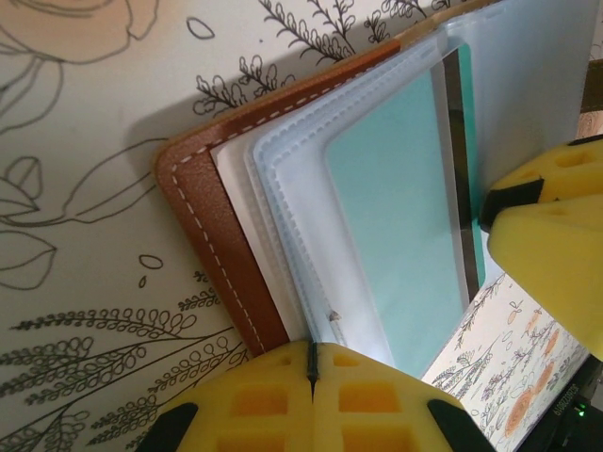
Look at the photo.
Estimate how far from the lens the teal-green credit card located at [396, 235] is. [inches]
3.7 in
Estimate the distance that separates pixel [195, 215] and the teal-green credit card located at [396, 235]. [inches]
2.1 in
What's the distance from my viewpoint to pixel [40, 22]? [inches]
1.9 in
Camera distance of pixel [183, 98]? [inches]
2.4 in
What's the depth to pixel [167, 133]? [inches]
2.4 in
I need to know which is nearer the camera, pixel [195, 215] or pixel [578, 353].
Pixel [195, 215]
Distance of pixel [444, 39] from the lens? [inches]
3.4 in
